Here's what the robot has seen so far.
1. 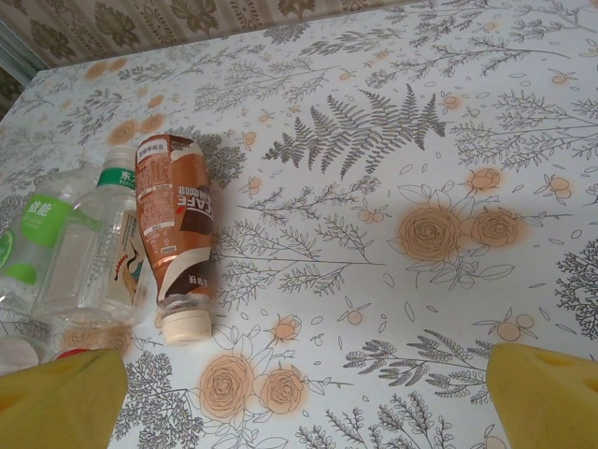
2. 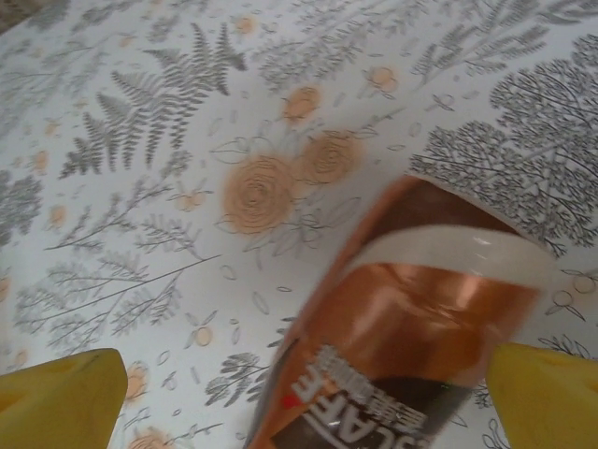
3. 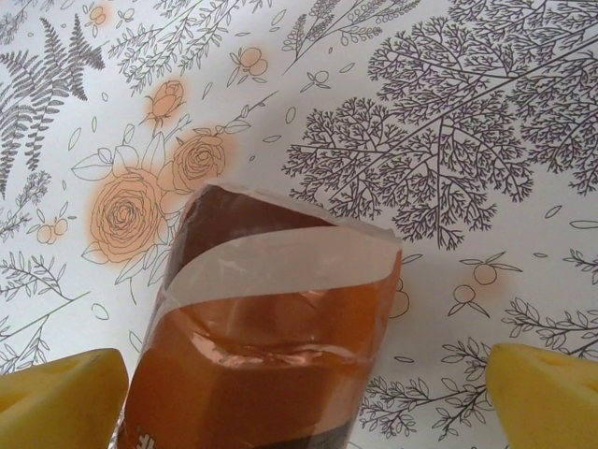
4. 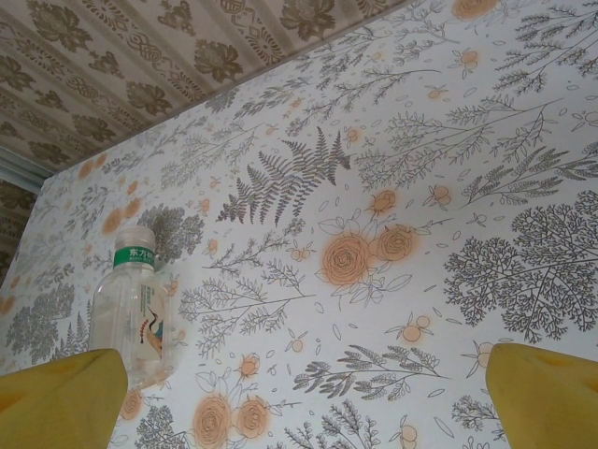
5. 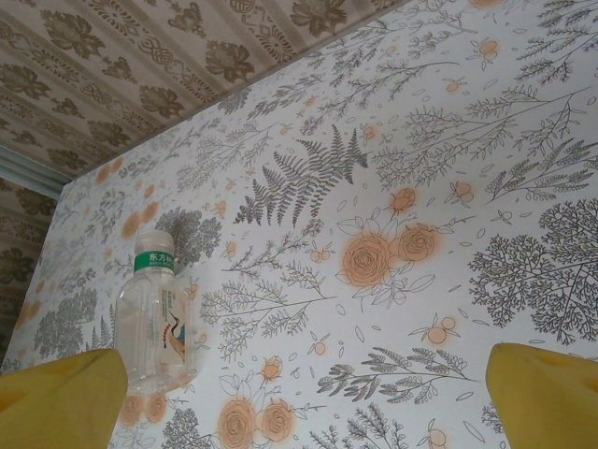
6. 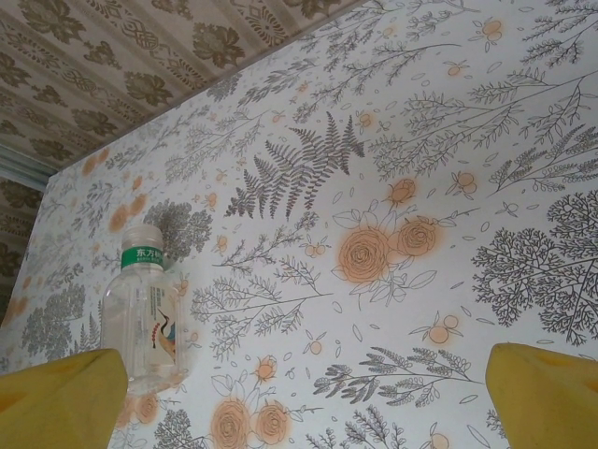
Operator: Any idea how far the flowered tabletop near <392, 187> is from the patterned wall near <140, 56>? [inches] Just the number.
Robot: 15.7
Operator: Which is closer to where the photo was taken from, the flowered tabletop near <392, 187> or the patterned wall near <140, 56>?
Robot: flowered tabletop
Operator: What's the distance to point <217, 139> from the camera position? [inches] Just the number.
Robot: 17.0
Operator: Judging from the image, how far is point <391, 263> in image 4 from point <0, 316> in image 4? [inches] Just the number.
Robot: 24.5
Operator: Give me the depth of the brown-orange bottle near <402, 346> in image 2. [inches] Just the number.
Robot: 3.4
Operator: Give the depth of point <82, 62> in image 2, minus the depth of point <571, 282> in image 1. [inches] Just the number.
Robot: 3.3
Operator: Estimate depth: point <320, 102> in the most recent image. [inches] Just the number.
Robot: 14.1
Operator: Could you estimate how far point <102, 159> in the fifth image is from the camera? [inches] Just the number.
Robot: 27.6
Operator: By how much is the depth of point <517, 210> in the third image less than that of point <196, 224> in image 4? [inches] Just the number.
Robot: 11.5
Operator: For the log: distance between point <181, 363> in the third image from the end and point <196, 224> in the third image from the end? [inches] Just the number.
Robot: 5.8
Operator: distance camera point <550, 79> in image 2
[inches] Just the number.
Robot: 6.2
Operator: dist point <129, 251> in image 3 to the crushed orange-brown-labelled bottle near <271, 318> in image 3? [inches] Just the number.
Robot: 4.5
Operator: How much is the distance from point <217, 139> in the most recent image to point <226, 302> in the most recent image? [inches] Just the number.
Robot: 7.8
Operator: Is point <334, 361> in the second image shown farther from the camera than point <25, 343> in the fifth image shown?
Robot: No.
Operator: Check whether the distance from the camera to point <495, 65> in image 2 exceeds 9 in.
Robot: No.
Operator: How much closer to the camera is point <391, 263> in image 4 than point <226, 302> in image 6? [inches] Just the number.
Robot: 2.4
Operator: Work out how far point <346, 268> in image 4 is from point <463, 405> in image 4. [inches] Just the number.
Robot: 4.8
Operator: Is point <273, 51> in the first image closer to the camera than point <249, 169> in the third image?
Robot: No.
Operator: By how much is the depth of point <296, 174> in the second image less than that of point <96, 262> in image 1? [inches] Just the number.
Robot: 3.0
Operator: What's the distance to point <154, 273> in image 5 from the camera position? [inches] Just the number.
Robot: 14.3
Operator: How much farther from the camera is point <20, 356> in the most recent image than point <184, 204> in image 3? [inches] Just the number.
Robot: 14.0
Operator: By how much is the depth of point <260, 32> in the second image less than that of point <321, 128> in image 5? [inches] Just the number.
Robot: 5.6
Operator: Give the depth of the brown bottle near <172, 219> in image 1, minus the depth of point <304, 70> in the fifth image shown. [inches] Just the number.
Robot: -6.4
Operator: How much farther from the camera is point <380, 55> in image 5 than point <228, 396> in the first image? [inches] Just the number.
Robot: 5.1
